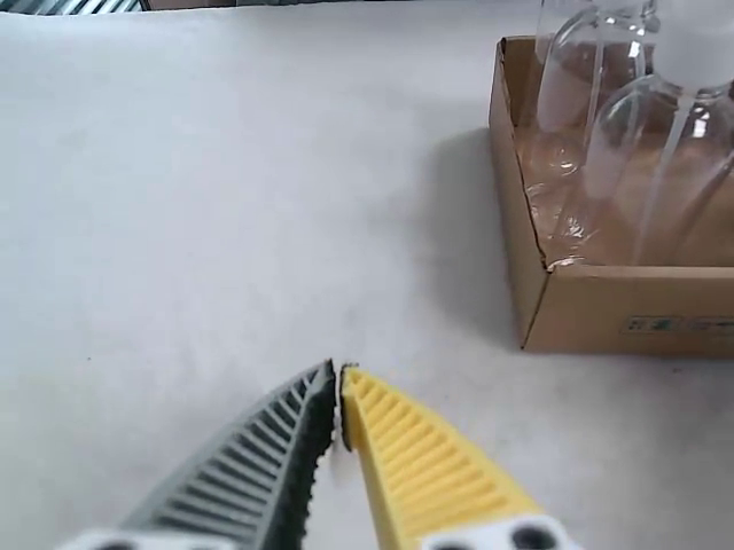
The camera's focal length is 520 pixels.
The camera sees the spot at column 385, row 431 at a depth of eleven centimetres.
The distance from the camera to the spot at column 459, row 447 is ten centimetres.
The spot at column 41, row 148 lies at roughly thirty-two centimetres from the camera.
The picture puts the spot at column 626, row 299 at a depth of seventeen centimetres.
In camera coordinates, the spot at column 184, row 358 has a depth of twenty-two centimetres.
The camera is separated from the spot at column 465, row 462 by nine centimetres.
